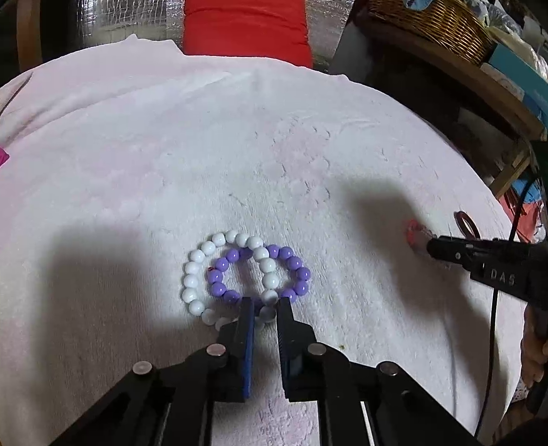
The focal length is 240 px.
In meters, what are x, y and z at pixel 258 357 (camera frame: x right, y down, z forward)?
(-0.008, 0.071, 0.111)

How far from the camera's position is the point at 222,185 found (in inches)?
7.13

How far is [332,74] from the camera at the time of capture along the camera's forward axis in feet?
2.928

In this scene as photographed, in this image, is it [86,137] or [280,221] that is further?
[86,137]

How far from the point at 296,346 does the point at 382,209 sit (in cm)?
16.6

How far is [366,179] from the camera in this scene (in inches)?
8.93

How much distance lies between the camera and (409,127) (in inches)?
16.63

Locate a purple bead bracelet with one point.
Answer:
(294, 262)

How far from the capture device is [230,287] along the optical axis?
0.133 meters

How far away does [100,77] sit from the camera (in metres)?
0.273

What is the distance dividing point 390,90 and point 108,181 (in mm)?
1179

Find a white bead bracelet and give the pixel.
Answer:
[189,277]

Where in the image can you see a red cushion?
[246, 19]

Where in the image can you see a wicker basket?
(432, 9)

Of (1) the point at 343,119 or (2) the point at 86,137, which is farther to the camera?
(1) the point at 343,119

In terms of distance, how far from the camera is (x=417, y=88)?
31.00 inches

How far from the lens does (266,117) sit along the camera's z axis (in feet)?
0.868

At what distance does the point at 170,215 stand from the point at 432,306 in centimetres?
21.2

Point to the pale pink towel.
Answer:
(185, 152)

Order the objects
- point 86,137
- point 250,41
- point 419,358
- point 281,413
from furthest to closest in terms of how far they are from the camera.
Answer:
1. point 250,41
2. point 86,137
3. point 419,358
4. point 281,413

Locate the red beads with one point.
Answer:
(412, 230)

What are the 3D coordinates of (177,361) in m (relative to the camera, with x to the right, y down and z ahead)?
(-0.050, 0.070, 0.099)

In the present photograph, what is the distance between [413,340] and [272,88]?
385 mm
